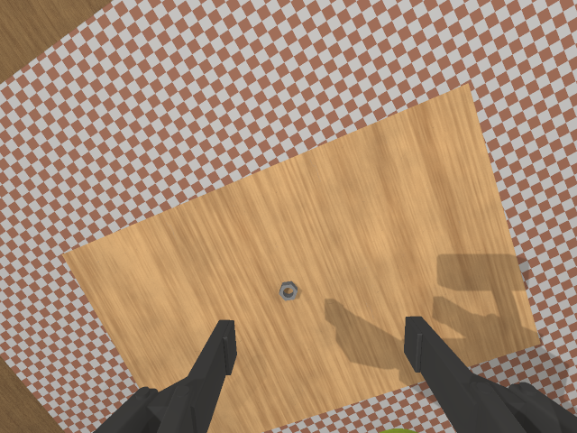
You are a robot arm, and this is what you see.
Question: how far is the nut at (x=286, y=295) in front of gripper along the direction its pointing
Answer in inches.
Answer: The nut at (x=286, y=295) is 4.6 inches ahead.

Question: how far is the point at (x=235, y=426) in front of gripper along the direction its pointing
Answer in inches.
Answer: The point at (x=235, y=426) is 4.7 inches ahead.

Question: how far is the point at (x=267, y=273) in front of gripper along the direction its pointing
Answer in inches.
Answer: The point at (x=267, y=273) is 4.8 inches ahead.

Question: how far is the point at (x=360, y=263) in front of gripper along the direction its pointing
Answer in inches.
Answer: The point at (x=360, y=263) is 4.8 inches ahead.

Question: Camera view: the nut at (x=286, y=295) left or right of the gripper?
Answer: The answer is left.

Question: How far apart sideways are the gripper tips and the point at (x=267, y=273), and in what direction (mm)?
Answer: Just about 41 millimetres to the left.

